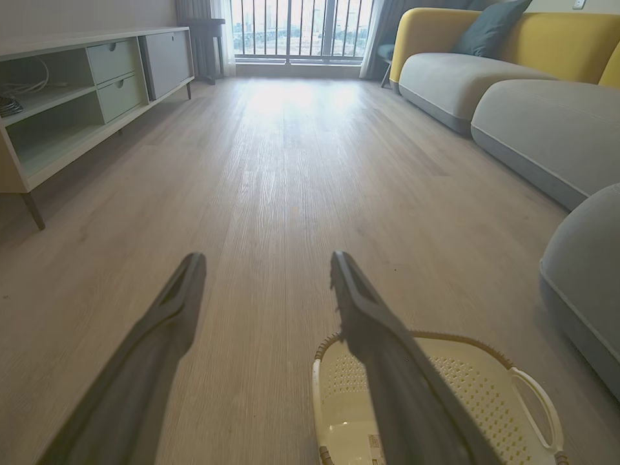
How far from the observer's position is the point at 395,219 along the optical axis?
111.4cm

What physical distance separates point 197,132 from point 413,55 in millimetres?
2007

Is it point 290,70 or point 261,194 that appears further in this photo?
point 290,70

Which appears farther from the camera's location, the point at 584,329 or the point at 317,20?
the point at 317,20

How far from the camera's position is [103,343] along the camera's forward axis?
24.83 inches

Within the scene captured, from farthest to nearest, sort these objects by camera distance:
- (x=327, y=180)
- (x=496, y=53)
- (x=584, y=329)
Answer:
(x=496, y=53)
(x=327, y=180)
(x=584, y=329)

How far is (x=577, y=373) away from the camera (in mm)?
665

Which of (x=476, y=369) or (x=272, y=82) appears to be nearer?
(x=476, y=369)

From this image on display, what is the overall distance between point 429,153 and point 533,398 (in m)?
1.288

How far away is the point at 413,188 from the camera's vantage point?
1318 millimetres

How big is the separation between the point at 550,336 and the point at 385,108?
206.0 centimetres

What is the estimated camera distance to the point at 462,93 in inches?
71.27

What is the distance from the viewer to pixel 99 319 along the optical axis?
0.679 meters

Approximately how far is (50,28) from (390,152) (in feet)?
5.754

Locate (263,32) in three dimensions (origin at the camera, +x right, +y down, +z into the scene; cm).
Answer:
(-53.0, -226.4, 345.7)

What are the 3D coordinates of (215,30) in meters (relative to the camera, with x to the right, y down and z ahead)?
(-0.955, -2.051, 3.037)

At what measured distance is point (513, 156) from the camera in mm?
1446

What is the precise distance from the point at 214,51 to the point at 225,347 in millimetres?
3390

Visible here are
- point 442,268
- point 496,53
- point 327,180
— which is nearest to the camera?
point 442,268

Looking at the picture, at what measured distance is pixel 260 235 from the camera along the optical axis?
98.8 cm

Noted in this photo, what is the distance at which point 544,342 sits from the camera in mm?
725

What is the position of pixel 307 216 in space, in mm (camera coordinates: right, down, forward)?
(-11, -57, 1105)

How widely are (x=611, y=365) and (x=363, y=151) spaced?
1285 millimetres
